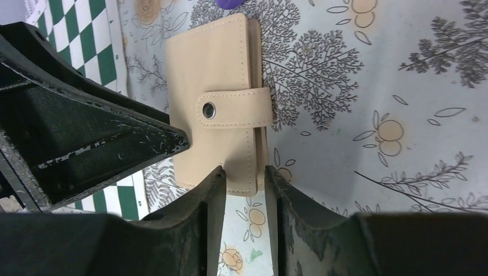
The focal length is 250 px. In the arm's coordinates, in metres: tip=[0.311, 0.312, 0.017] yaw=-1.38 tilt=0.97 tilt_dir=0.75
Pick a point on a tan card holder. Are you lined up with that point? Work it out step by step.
Tan card holder: at (219, 100)
Going straight down, the gripper lands at: (245, 171)
Offset right in the picture ≈ -0.012 m
Offset up in the picture ≈ 0.042 m
Picture right, in the arm's axes = (cos(yaw), sin(yaw)) = (cos(-1.38), sin(-1.38)) = (0.190, -0.982)
Picture up, in the arm's axes = (-sin(yaw), cos(yaw)) = (0.982, 0.190)
Move = offset right × picture right + offset up × picture up = -0.012 × (0.190, -0.982) + 0.042 × (0.982, 0.190) = (0.039, 0.020) m
New position = tip + move = (0.311, 0.312) + (0.039, 0.020) = (0.350, 0.332) m
Length of the move = √(0.039² + 0.020²) = 0.044 m
Lined up (within 0.02 m)? 0.044 ≥ 0.02, so no
